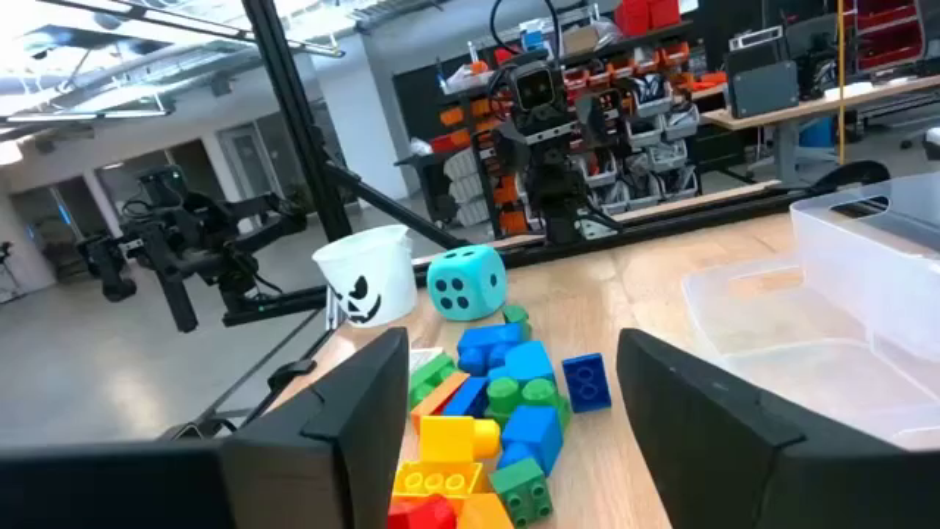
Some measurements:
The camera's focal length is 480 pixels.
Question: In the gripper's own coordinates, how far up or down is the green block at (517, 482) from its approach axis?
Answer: 17.6 cm down.

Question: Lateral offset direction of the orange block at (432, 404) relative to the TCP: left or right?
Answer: Left.

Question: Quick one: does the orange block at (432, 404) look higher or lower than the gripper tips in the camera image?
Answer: Lower.

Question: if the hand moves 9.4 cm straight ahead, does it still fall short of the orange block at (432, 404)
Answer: Yes.

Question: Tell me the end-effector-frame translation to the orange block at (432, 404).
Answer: 4.7 cm to the left; 19.0 cm down; 23.4 cm forward.

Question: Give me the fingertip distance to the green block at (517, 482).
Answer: Around 22.3 cm.

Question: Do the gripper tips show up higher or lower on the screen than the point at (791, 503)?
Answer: Higher.

